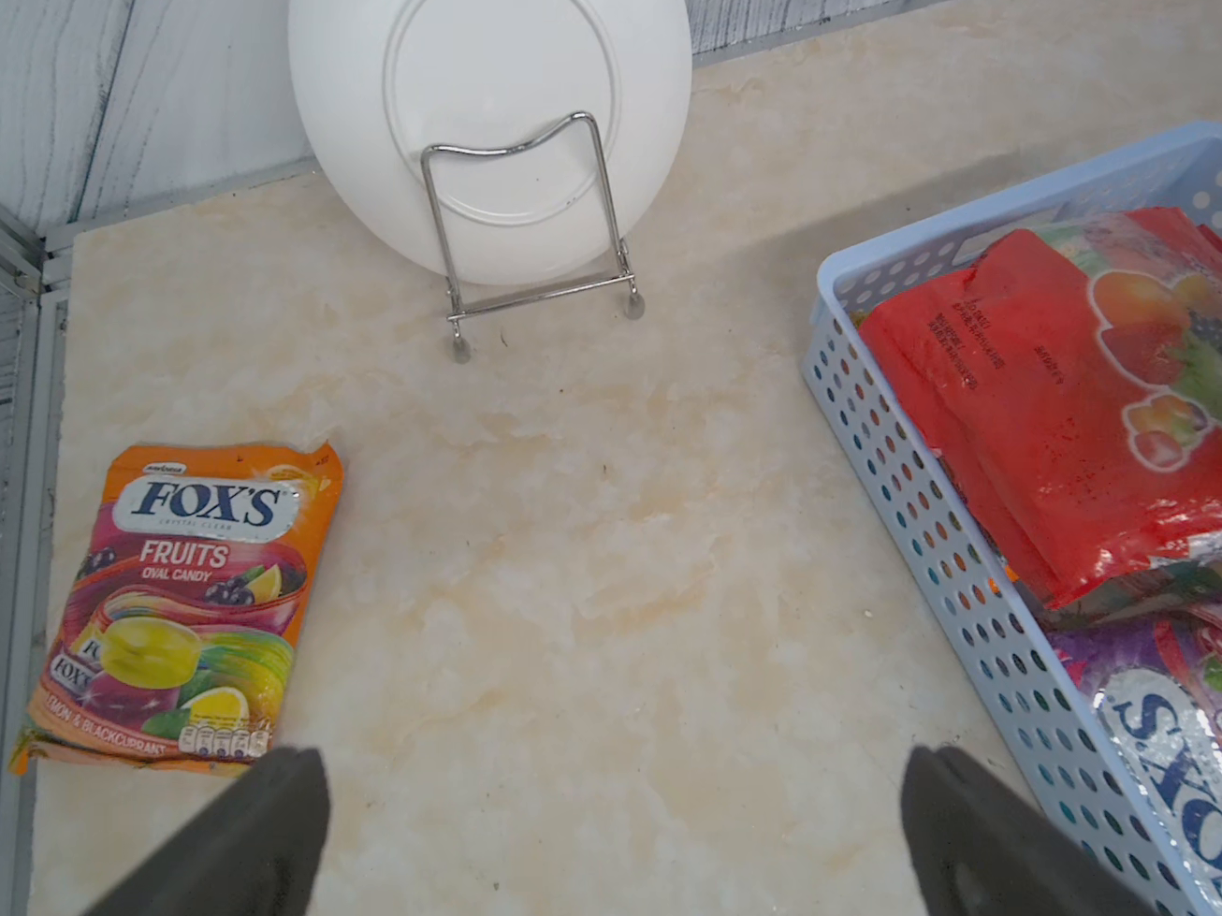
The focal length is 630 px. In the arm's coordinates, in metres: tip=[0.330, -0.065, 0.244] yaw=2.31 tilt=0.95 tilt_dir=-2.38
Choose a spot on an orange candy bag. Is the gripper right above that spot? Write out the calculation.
Orange candy bag: pixel (182, 618)
Going straight down, the gripper lands at: (612, 758)
Gap right in the image ≈ -0.210 m
Gap up in the image ≈ 0.059 m
Image right, in the arm's axes = (cos(yaw), sin(yaw)) = (cos(2.31), sin(2.31)) = (-0.674, 0.739)
Image up, in the arm's axes = (-sin(yaw), cos(yaw)) = (-0.739, -0.674)
Move = gap right × image right + gap up × image up = -0.210 × (-0.674, 0.739) + 0.059 × (-0.739, -0.674) = (0.098, -0.195) m
New position = tip + move = (0.330, -0.065) + (0.098, -0.195) = (0.428, -0.260) m
Length of the move = √(0.098² + (-0.195)²) = 0.218 m
Lined up (within 0.02 m)? 0.218 ≥ 0.02, so no
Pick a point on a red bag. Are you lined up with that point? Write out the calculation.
Red bag: pixel (1125, 415)
Going straight down, the gripper lands at: (612, 758)
Gap right in the image ≈ 0.195 m
Gap up in the image ≈ 0.105 m
Image right, in the arm's axes = (cos(yaw), sin(yaw)) = (cos(2.31), sin(2.31)) = (-0.674, 0.739)
Image up, in the arm's axes = (-sin(yaw), cos(yaw)) = (-0.739, -0.674)
Move = gap right × image right + gap up × image up = 0.195 × (-0.674, 0.739) + 0.105 × (-0.739, -0.674) = (-0.209, 0.073) m
New position = tip + move = (0.330, -0.065) + (-0.209, 0.073) = (0.121, 0.008) m
Length of the move = √((-0.209)² + 0.073²) = 0.221 m
Lined up (within 0.02 m)? 0.221 ≥ 0.02, so no
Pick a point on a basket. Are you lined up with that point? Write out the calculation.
Basket: pixel (1200, 170)
Going straight down, the gripper lands at: (612, 758)
Gap right in the image ≈ 0.327 m
Gap up in the image ≈ 0.266 m
Image right, in the arm's axes = (cos(yaw), sin(yaw)) = (cos(2.31), sin(2.31)) = (-0.674, 0.739)
Image up, in the arm's axes = (-sin(yaw), cos(yaw)) = (-0.739, -0.674)
Move = gap right × image right + gap up × image up = 0.327 × (-0.674, 0.739) + 0.266 × (-0.739, -0.674) = (-0.417, 0.062) m
New position = tip + move = (0.330, -0.065) + (-0.417, 0.062) = (-0.087, -0.003) m
Length of the move = √((-0.417)² + 0.062²) = 0.422 m
Lined up (within 0.02 m)? 0.422 ≥ 0.02, so no
